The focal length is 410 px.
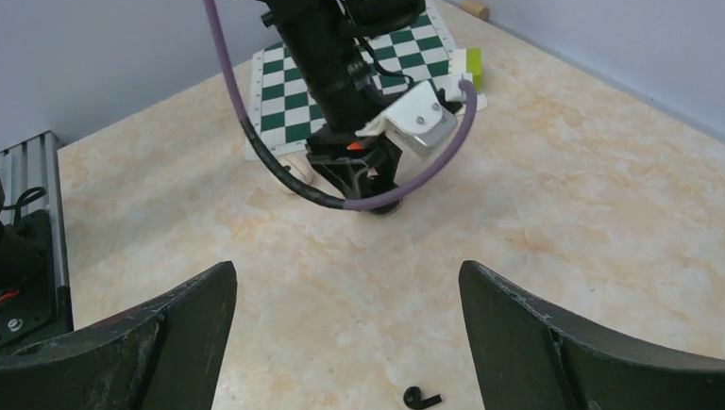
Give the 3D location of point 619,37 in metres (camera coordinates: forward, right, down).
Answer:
(0.526, 0.330, -0.215)

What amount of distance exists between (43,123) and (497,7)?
0.786 meters

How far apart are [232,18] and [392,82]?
34.4 centimetres

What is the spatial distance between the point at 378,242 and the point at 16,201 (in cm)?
53.2

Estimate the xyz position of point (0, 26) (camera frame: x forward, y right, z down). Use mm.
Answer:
(579, -517, -254)

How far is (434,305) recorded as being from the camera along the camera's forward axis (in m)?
0.384

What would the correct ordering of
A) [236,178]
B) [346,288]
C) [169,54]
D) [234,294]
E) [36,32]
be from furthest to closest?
[169,54], [36,32], [236,178], [346,288], [234,294]

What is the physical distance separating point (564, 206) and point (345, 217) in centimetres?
23.6

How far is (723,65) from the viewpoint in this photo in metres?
0.443

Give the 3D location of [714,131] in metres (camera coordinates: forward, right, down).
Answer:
(0.477, 0.411, -0.086)

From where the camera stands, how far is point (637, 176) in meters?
0.438

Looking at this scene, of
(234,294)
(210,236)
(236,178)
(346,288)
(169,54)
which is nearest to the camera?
(234,294)

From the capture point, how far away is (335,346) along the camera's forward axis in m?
0.374

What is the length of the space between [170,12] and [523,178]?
615 millimetres

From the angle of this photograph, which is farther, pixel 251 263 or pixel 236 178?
pixel 236 178

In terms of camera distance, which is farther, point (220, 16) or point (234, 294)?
point (220, 16)

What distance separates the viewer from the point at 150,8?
25.87 inches

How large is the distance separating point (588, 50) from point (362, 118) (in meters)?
0.403

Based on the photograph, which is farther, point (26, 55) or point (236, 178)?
point (26, 55)

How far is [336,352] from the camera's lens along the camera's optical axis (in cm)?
37.1

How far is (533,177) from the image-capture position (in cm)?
45.9

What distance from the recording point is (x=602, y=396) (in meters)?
0.064

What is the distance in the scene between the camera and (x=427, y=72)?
24.24 inches
